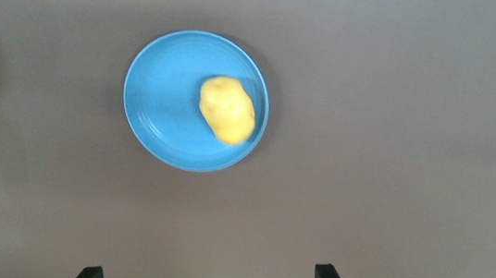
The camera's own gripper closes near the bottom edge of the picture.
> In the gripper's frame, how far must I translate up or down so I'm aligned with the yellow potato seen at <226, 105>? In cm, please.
Move 7.1 cm up.
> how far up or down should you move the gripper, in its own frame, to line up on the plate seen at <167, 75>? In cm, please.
It's 11.2 cm up.
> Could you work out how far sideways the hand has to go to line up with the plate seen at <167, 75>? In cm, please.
Maybe 7.7 cm to the left.
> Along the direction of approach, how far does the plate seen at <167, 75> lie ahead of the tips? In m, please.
It's 0.344 m.
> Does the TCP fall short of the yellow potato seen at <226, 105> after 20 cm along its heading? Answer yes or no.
Yes
